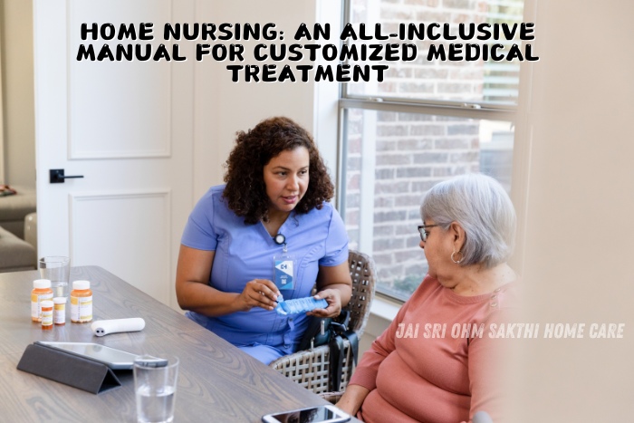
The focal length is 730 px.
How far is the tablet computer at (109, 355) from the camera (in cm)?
165.2
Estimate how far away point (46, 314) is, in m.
1.899
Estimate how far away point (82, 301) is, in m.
1.956
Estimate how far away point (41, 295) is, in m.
1.928
